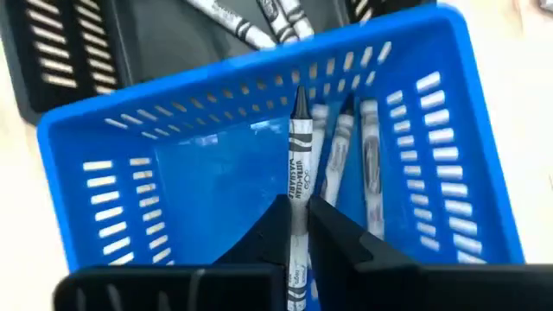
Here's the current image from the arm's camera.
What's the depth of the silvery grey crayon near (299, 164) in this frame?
9.8 centimetres
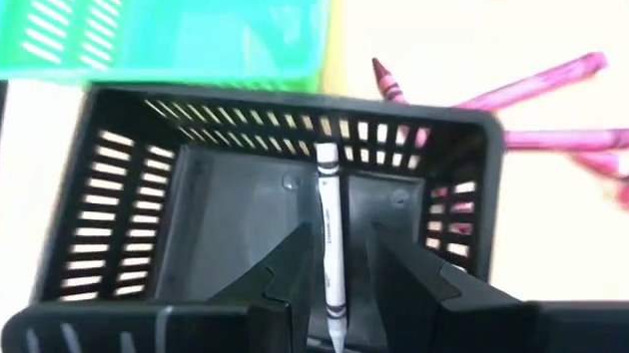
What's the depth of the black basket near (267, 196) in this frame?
16.3 centimetres
